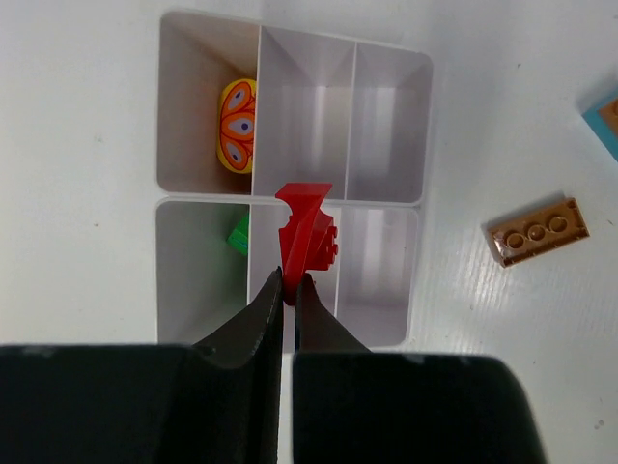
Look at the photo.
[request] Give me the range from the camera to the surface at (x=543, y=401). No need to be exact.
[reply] ~12 in
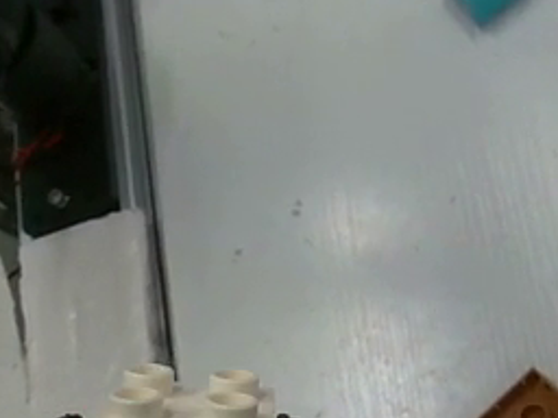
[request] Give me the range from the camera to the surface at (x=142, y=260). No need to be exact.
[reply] ~20 in
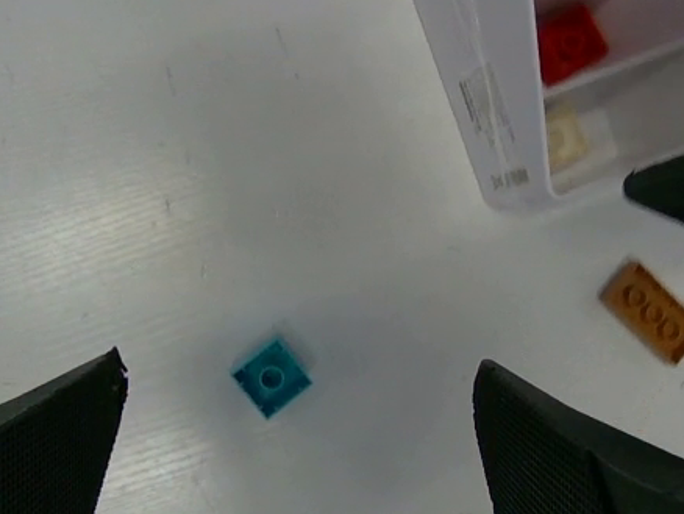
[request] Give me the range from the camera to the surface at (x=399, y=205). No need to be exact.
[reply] ~14 in
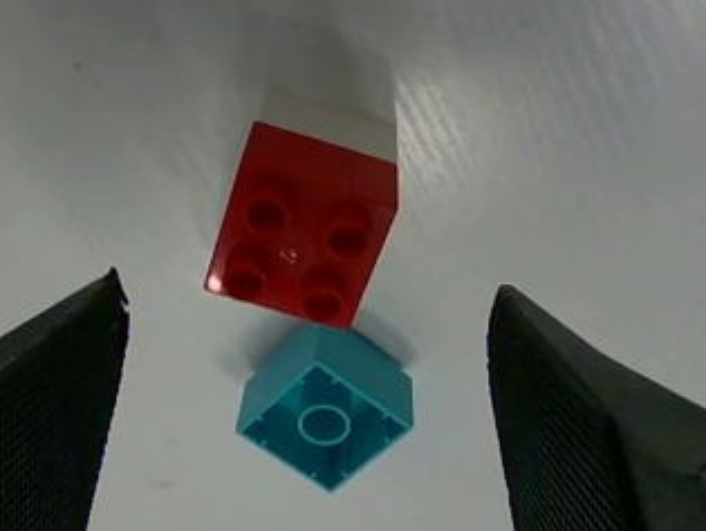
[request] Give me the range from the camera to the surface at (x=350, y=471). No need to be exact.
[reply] ~9 in
